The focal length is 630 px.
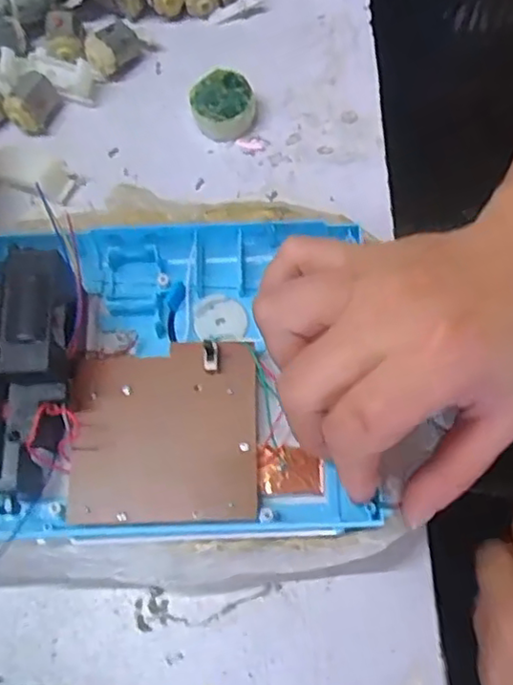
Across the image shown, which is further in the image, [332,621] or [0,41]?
[0,41]

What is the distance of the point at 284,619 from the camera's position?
0.854 feet

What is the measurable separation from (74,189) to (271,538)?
0.21 meters

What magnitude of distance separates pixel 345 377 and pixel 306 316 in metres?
0.03

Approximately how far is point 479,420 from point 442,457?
0.02 m

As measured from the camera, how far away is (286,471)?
0.823 ft

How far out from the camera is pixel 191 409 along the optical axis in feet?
0.85

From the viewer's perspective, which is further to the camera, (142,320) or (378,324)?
(142,320)

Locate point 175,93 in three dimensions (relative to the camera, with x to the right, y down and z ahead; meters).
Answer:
(-0.044, -0.137, 0.372)

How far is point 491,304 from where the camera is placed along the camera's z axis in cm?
20.4

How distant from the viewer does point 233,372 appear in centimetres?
26.1

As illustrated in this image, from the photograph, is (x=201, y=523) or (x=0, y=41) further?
(x=0, y=41)

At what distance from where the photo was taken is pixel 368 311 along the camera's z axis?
0.21 metres

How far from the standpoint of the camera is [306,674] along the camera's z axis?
9.90 inches

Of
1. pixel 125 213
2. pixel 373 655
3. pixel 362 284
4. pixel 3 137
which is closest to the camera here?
pixel 362 284

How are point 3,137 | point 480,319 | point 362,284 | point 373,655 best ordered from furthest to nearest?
point 3,137 → point 373,655 → point 362,284 → point 480,319

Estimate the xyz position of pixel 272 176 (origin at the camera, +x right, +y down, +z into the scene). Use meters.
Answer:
(0.009, -0.087, 0.347)

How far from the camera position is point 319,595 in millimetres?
263

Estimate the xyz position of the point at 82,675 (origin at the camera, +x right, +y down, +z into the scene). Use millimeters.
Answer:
(-72, 139, 256)

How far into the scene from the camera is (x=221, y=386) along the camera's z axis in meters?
0.26

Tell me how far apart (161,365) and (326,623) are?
5.11 inches

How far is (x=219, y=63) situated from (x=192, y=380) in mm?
210

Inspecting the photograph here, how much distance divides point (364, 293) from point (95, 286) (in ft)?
0.42
